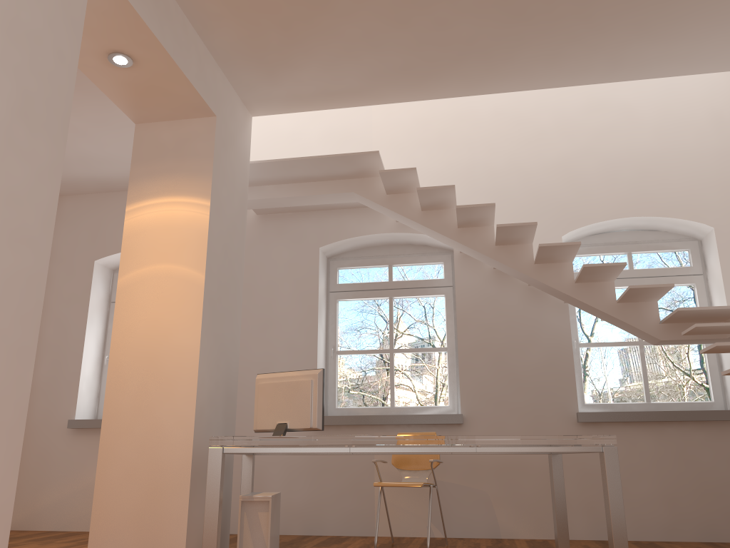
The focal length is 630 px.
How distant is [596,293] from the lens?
4.96 meters

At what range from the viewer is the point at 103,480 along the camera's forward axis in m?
3.93

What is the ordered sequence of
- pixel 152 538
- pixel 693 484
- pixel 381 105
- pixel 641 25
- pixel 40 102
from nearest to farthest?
pixel 40 102
pixel 152 538
pixel 641 25
pixel 693 484
pixel 381 105

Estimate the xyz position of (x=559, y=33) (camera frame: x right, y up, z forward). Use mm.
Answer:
(1319, 1629, 4293)

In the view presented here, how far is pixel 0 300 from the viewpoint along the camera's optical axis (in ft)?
7.75

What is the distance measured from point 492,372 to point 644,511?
1.61 m

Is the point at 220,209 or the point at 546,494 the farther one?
the point at 546,494

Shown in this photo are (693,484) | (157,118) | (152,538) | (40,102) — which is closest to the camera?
(40,102)

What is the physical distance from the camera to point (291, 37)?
14.2 ft

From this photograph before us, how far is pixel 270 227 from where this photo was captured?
20.8 feet

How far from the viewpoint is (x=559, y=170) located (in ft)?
19.7

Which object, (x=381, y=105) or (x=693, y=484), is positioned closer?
(x=693, y=484)

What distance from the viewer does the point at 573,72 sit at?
4719mm

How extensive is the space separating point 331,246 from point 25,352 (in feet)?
13.0

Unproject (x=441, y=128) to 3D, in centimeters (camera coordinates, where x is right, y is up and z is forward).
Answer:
(77, 146, 634)

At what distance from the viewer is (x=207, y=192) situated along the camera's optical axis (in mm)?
4378

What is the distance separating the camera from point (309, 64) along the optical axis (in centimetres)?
462

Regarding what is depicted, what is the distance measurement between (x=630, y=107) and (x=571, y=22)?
2.22 meters

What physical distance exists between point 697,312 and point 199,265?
3468mm

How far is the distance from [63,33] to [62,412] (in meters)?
4.44

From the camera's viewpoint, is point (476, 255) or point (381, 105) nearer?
point (476, 255)

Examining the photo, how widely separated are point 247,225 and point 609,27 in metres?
3.75

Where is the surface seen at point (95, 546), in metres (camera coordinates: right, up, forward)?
(-1.63, -1.65, 3.82)
